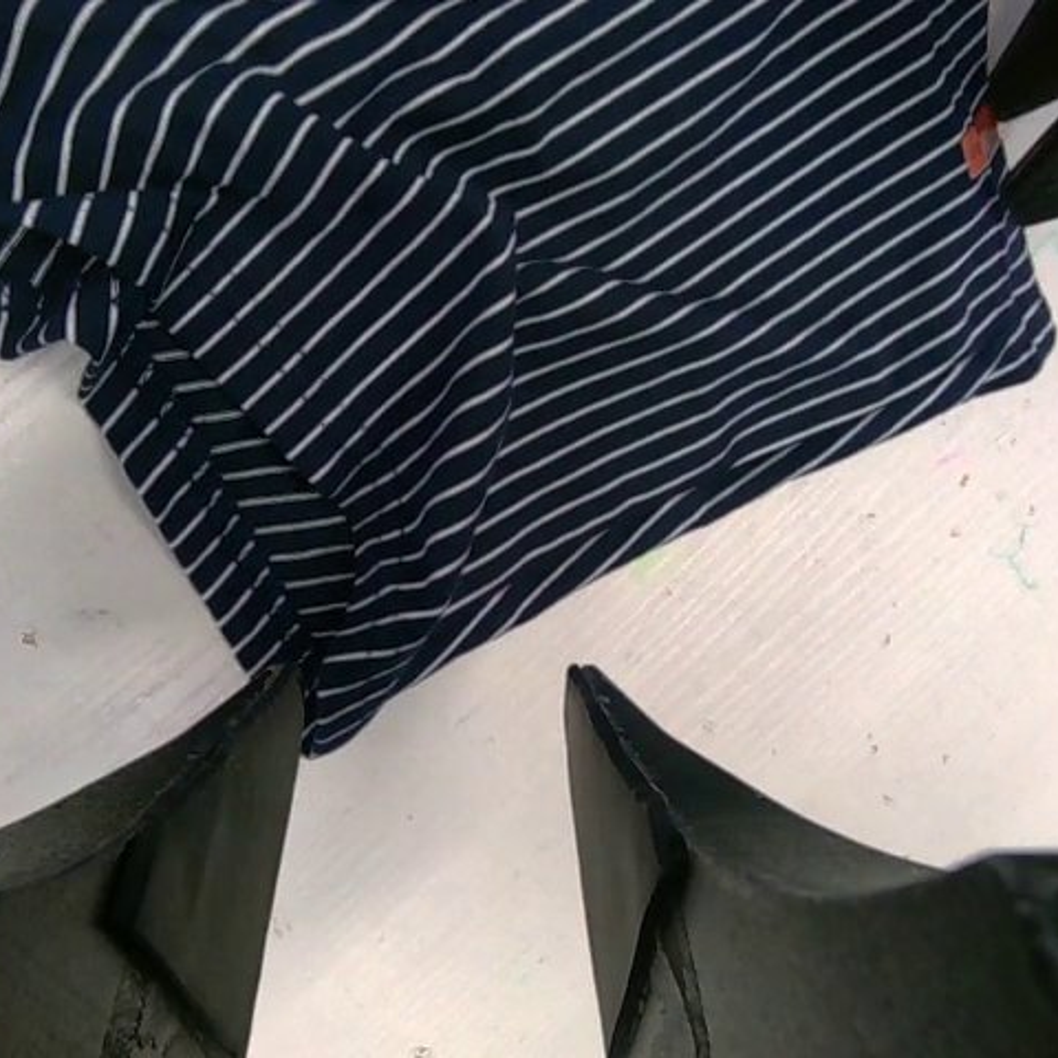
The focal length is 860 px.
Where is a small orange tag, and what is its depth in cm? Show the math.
Location: (981, 137)
Opposite edges: (968, 168), (993, 117)
Size in the image = √((993 − 968)² + (168 − 117)²) = 57 px
Physical size ≈ 1.3 cm
Distance = focal length × physical size / size in the image = 860 × 1.3 / 57 = 19.6 cm
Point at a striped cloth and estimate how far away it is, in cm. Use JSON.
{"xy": [457, 298], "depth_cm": 16.7}
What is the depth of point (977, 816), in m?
0.288
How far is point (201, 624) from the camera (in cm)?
17.9
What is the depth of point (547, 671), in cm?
21.2
